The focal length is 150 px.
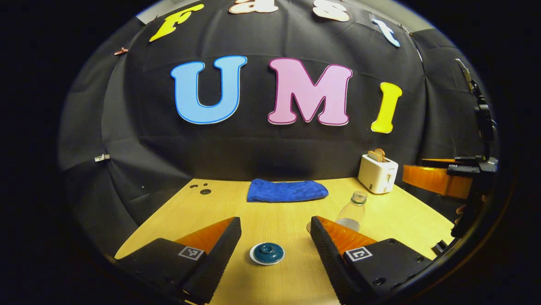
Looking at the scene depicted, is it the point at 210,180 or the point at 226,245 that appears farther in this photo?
the point at 210,180

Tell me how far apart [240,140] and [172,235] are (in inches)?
20.07

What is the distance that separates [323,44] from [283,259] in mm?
888

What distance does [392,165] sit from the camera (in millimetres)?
489

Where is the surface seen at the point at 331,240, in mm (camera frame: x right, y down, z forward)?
(50, 83, 93)

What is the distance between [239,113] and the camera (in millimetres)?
576

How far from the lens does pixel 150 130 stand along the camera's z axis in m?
0.55

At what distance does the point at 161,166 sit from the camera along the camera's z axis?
0.65 m

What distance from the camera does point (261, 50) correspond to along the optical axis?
46.4 centimetres

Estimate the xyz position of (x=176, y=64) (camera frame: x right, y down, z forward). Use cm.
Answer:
(-42.6, -44.7, 44.3)

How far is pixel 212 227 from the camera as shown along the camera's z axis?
0.395 feet

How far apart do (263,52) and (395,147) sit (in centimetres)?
89.1

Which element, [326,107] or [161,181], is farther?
[161,181]

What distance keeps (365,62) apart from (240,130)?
2.325 ft

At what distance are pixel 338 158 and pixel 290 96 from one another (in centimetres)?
40.7

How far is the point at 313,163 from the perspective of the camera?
68.4 centimetres

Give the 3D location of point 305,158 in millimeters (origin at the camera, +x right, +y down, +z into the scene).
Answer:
(164, 34, 671)

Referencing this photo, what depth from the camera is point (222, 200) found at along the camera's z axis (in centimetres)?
57.7

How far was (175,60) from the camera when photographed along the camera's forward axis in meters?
0.43

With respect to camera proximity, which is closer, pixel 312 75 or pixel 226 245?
pixel 226 245

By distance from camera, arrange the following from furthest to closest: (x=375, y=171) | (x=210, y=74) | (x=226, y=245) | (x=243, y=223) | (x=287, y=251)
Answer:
(x=375, y=171)
(x=210, y=74)
(x=243, y=223)
(x=287, y=251)
(x=226, y=245)

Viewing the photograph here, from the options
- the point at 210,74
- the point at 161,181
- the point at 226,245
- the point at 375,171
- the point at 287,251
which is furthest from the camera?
the point at 161,181

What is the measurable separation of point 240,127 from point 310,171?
1.343 ft
